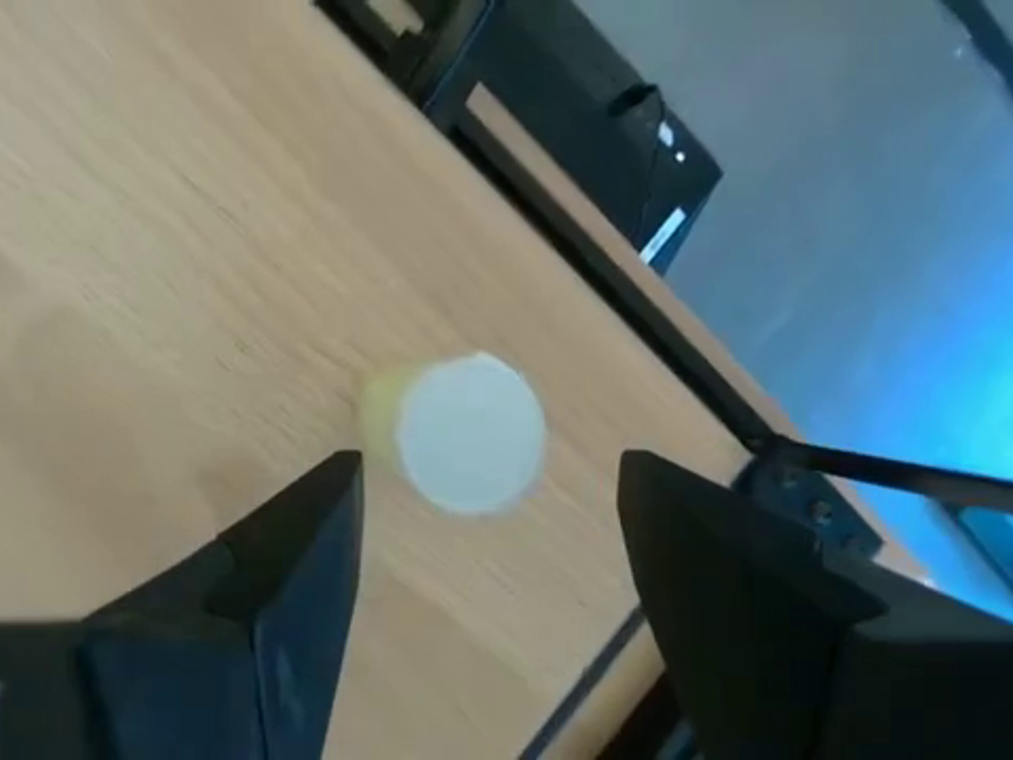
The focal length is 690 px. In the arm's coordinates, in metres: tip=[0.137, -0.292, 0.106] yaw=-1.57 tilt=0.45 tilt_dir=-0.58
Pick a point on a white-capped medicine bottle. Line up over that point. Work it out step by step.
White-capped medicine bottle: pixel (469, 431)
Where the gripper would land: (471, 490)
Offset right in the image ~ 0.000 m
Offset up in the image ~ 0.009 m
Image right, in the arm's axes = (cos(yaw), sin(yaw)) = (cos(-1.57), sin(-1.57)) = (0.001, -1.000)
Image up, in the arm's axes = (-sin(yaw), cos(yaw)) = (1.000, 0.001)
Move = offset right * image right + offset up * image up = 0.000 * (0.001, -1.000) + 0.009 * (1.000, 0.001) = (0.009, 0.000) m
Target = tip + move = (0.137, -0.292) + (0.009, 0.000) = (0.146, -0.292) m
Distance to move = sqrt(0.009**2 + 0.000**2) = 0.009 m
Lined up before moving (within 0.02 m)? 0.009 < 0.02, so yes
